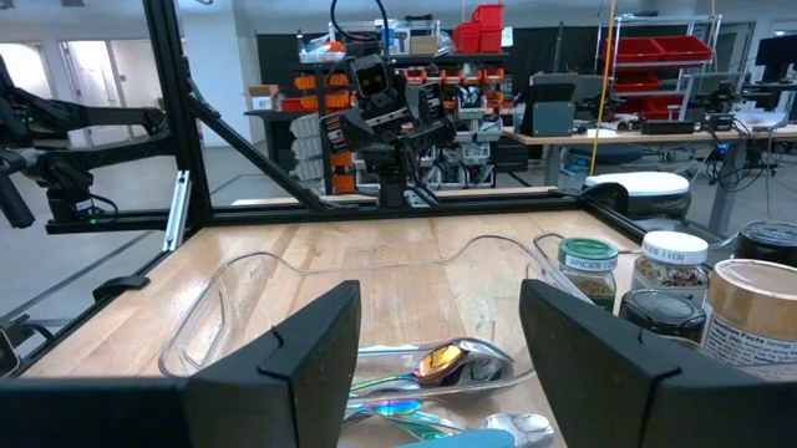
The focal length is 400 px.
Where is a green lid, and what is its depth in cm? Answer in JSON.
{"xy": [579, 249], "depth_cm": 38.0}
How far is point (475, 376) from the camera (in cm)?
30.8
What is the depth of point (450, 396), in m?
0.294
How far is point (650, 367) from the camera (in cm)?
6.0
